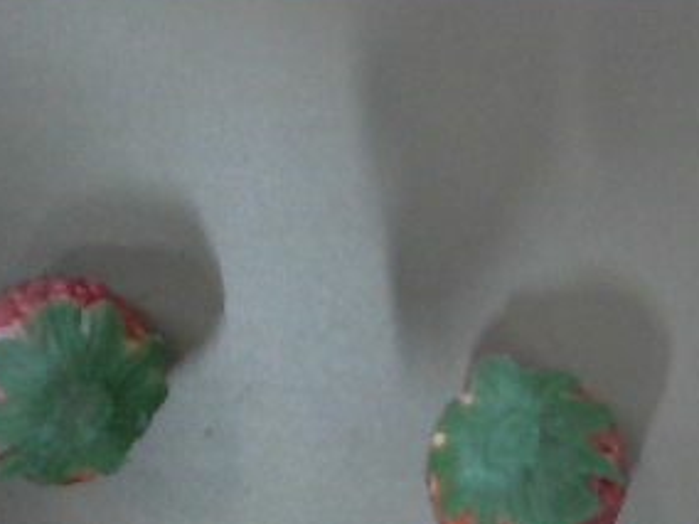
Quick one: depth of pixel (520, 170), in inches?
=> 6.8
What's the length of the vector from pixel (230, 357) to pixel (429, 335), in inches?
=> 1.3
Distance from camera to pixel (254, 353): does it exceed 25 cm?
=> no
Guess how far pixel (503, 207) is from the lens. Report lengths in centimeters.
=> 17.5
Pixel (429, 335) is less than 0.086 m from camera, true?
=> no
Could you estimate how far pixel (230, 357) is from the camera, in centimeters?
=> 19.1
